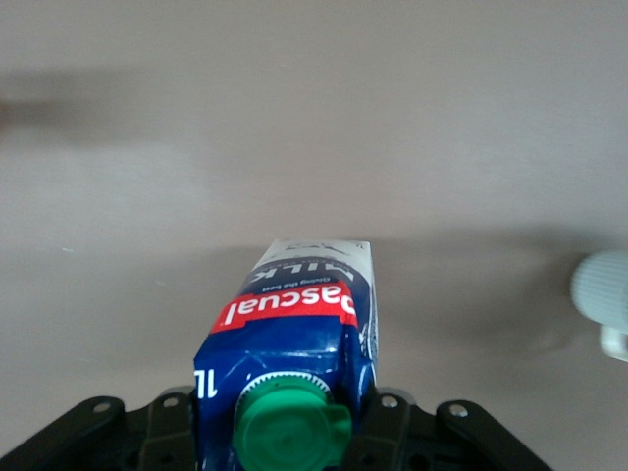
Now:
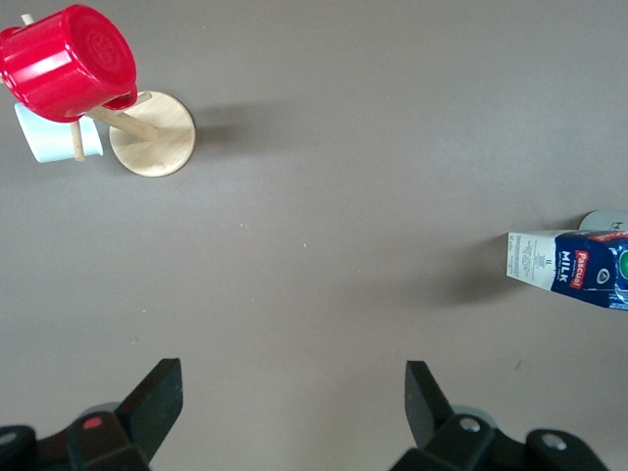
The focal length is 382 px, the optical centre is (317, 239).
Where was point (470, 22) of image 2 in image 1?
out of view
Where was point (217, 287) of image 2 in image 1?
[30, 337]
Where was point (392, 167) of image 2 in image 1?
[291, 173]
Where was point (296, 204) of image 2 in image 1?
[148, 222]
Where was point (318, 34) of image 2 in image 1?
out of view
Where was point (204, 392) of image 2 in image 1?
out of view
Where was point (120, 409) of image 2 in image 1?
on the gripper
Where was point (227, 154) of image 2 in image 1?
[46, 144]
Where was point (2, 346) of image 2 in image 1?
out of view
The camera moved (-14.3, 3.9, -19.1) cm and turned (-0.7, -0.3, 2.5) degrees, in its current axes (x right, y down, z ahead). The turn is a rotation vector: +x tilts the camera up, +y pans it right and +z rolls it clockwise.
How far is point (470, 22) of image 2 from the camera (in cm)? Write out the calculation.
Same point in image 1: out of view, so can't triangulate
Estimated depth ~ 56.8 cm
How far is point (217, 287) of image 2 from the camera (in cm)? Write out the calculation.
Same point in image 1: (30, 337)
Lens distortion: small
With the camera's turn undone = (30, 337) rotated by (0.7, 0.3, -2.5) degrees = (38, 344)
Shift in x = 38 - 217 = -179 px
Pixels from centre = 38 - 317 = -279 px
Depth = (focal length * move right - pixels from centre * move ahead) / shift = (382 * (-14.3) - (-279) * (-19.1)) / (-179) = (-5462.6 - 5328.9) / (-179) = -10791.5 / (-179) = 60.3 cm
